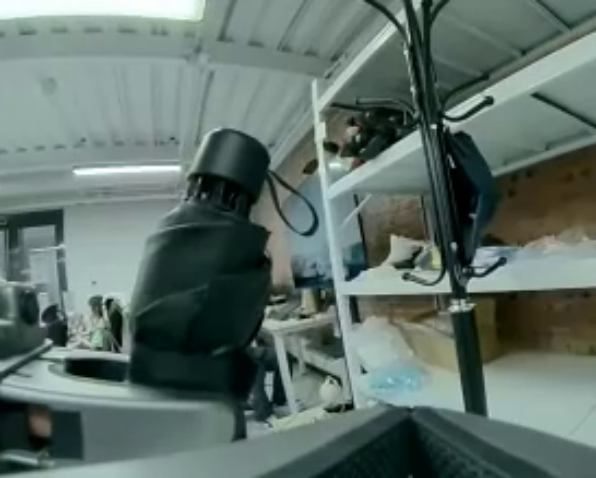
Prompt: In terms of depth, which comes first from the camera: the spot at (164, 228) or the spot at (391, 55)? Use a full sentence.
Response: Comparing how far the spot at (164, 228) and the spot at (391, 55) are from the camera, the nearer is the spot at (164, 228).

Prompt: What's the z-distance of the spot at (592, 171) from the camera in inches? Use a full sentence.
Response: The range from the camera to the spot at (592, 171) is 33.8 inches.

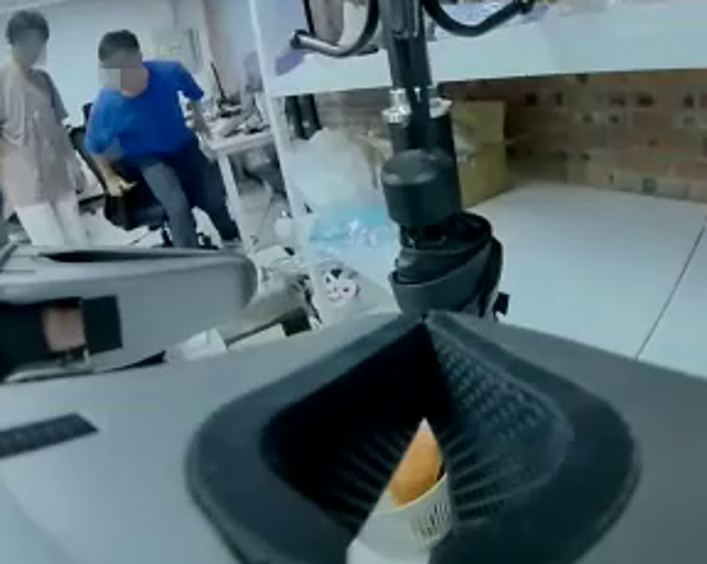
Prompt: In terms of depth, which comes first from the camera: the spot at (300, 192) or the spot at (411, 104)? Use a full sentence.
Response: Comparing how far the spot at (300, 192) and the spot at (411, 104) are from the camera, the nearer is the spot at (411, 104).

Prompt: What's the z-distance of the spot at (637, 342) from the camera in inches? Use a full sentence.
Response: The range from the camera to the spot at (637, 342) is 17.4 inches.

